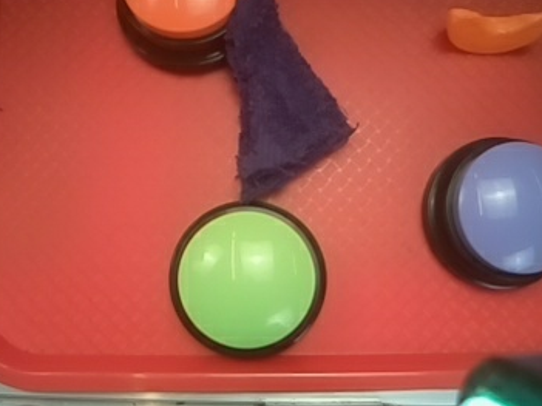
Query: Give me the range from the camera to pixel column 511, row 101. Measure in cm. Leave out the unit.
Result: 31.5
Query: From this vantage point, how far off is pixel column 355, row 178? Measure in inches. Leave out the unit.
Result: 12.0
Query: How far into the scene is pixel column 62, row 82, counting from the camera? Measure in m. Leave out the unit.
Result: 0.310
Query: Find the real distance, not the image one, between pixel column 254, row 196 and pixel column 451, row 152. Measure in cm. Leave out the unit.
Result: 12.2
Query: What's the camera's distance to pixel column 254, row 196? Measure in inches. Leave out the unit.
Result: 11.6
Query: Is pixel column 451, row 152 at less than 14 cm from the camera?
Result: no
